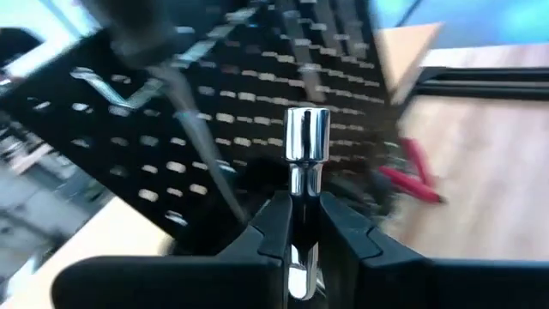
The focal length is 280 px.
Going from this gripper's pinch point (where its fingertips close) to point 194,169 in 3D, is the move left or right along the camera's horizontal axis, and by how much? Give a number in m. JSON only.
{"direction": "left", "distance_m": 0.070}

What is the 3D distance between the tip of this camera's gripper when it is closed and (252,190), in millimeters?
121

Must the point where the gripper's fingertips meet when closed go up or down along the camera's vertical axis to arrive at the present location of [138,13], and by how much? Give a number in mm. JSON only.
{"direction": "up", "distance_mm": 81}

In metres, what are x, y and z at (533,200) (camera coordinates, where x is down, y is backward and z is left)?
(0.062, -0.391, -0.366)

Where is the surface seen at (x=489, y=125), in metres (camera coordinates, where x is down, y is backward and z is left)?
(-0.058, -0.505, -0.391)

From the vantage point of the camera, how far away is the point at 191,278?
0.035 metres

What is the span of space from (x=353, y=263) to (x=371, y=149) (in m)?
0.326

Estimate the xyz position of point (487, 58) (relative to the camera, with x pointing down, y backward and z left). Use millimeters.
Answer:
(-221, -617, -474)

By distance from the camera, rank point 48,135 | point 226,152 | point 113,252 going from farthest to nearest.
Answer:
point 113,252 → point 226,152 → point 48,135

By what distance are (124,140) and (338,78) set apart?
212 millimetres

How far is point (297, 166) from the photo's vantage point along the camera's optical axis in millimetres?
97

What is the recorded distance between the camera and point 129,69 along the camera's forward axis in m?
0.159

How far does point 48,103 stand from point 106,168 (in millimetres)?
44

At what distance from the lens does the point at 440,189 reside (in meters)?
0.464

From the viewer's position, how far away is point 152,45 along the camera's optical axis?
12.4 centimetres

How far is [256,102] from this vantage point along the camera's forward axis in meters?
0.229

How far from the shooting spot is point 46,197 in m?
2.438

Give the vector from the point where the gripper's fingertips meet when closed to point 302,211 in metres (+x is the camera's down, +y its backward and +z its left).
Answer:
(0.000, 0.012, 0.001)

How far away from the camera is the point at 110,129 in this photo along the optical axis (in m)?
0.160

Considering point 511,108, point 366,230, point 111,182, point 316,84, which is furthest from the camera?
point 511,108

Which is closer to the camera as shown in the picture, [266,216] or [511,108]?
[266,216]

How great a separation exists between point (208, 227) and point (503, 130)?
54.1 cm

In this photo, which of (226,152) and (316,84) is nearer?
(226,152)

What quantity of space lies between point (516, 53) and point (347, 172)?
1.807 ft

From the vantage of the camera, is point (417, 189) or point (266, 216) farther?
point (417, 189)

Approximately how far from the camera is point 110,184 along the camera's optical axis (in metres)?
0.167

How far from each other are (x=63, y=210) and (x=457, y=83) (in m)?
3.099
